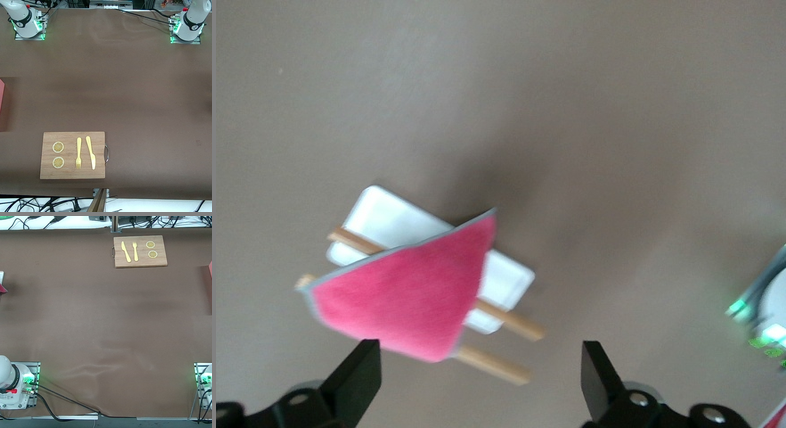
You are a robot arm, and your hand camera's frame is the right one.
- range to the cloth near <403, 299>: 30.9cm
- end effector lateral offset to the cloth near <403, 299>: Left: 8.0cm
